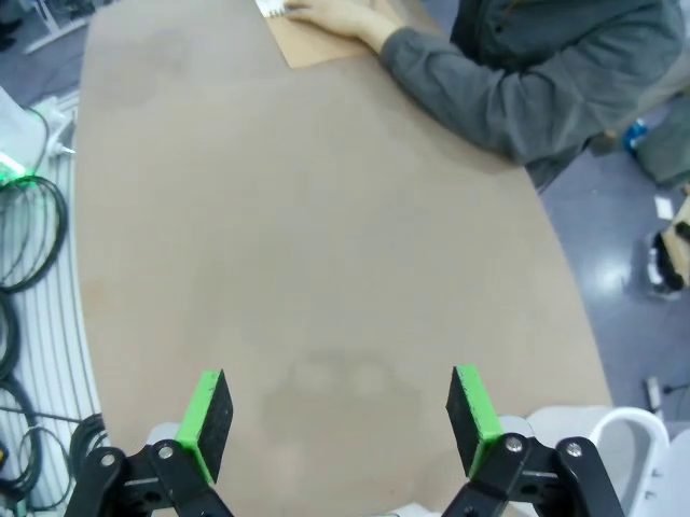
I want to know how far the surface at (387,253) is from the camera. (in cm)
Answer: 43.7 centimeters
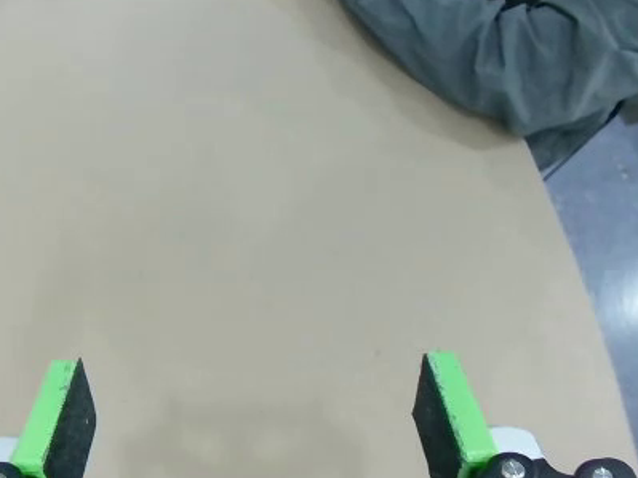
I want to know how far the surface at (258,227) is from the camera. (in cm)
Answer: 44.6 centimeters
